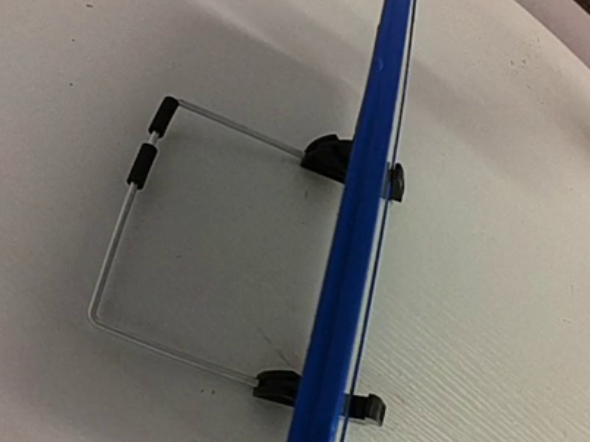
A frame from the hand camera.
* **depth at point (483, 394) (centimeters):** 31
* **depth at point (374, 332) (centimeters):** 30
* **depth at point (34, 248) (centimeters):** 26
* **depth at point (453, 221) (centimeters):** 36
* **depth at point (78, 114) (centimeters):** 30
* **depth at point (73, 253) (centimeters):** 26
